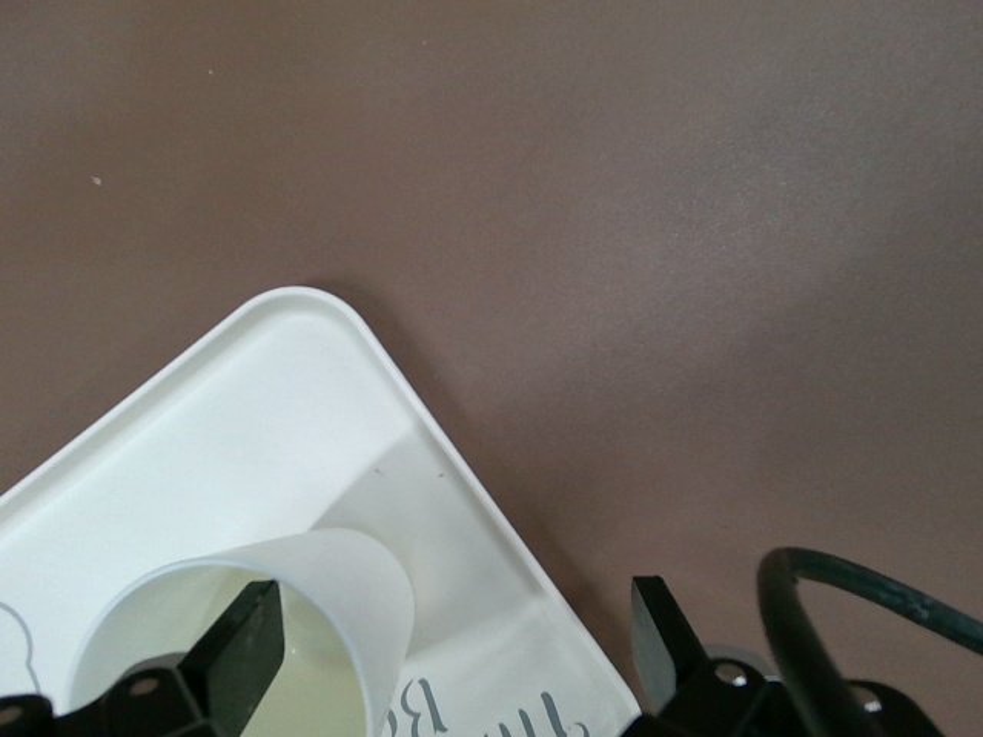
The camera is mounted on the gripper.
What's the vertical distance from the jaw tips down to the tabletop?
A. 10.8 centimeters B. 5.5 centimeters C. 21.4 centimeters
B. 5.5 centimeters
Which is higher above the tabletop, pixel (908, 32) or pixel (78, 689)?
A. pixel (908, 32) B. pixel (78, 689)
B. pixel (78, 689)
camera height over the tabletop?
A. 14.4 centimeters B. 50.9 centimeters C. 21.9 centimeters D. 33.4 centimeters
C. 21.9 centimeters
